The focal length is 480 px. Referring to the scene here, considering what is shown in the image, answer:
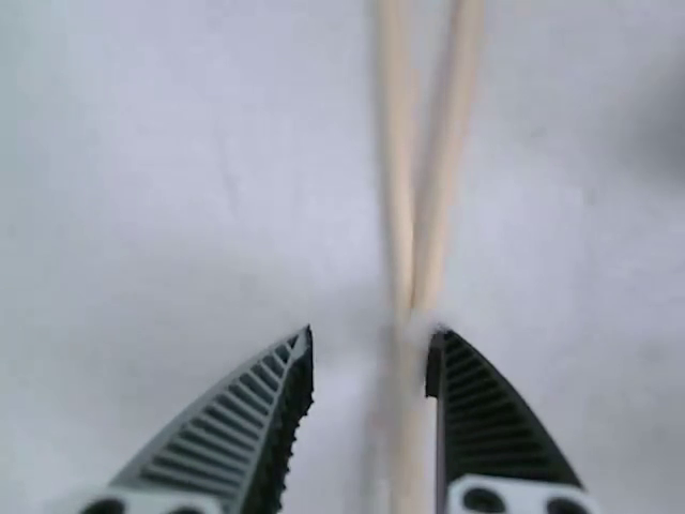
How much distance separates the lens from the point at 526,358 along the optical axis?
135mm

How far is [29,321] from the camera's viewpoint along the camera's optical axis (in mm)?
136

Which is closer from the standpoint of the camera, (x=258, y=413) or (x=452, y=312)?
(x=258, y=413)

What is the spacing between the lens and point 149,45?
4.52 inches

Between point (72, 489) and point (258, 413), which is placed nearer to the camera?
point (258, 413)

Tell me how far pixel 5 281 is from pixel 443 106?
4.95 inches

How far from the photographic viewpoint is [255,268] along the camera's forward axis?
13.0 centimetres

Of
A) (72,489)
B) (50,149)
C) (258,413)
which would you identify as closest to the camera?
(258,413)

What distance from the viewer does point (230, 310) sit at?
0.439 ft

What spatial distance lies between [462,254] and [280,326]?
54mm

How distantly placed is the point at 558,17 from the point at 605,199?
1.79 inches

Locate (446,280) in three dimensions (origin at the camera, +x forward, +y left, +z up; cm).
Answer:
(13.2, -2.8, -0.6)

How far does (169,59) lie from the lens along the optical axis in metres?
0.116

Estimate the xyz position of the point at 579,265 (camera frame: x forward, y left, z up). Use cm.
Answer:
(12.8, -6.2, -0.2)

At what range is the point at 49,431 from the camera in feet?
0.480

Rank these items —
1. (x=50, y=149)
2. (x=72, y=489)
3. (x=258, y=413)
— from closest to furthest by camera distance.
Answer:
(x=258, y=413) → (x=50, y=149) → (x=72, y=489)

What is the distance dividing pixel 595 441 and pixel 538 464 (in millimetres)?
75

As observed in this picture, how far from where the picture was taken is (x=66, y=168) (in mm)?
124

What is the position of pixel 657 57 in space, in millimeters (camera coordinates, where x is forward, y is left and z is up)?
(114, -74, 47)

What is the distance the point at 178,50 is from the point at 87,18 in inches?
0.87

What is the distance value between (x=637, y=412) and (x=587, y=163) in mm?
75

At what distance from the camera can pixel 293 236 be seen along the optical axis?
0.419ft
